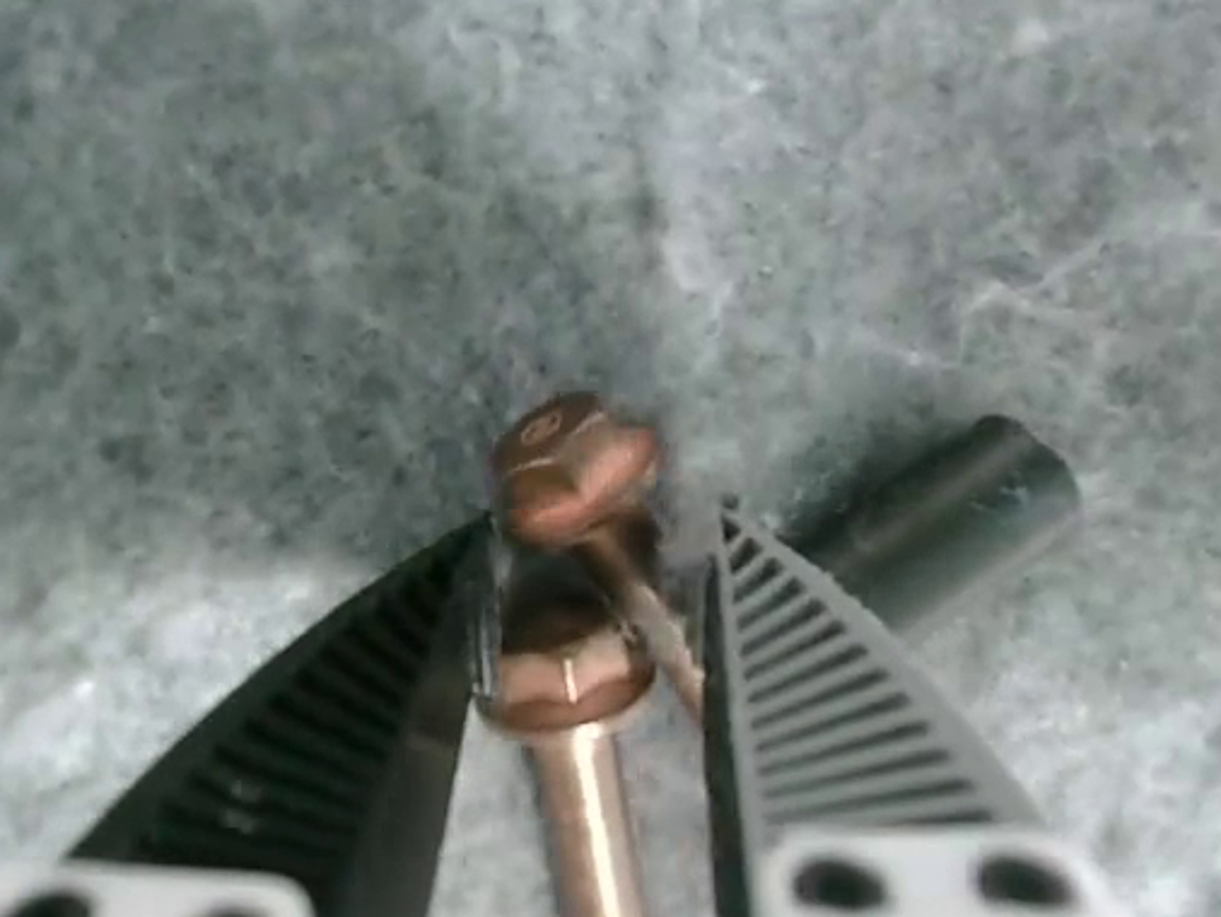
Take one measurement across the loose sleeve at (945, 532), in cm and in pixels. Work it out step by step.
Physical size ≈ 1.6 cm
Edge pixels: (902, 464), (976, 579)
Size in pixels = sqrt((976 - 902)^2 + (579 - 464)^2) = 137 px
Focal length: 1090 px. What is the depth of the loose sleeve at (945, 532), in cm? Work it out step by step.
Distance = focal length * physical size / size in pixels = 1090 * 1.6 / 137 = 12.7 cm
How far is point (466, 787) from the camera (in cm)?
12.5
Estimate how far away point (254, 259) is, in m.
0.112
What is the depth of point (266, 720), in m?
0.095
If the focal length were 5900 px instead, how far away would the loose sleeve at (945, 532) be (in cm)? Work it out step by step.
Distance = focal length * physical size / size in pixels = 5900 * 1.6 / 137 = 68.9 cm
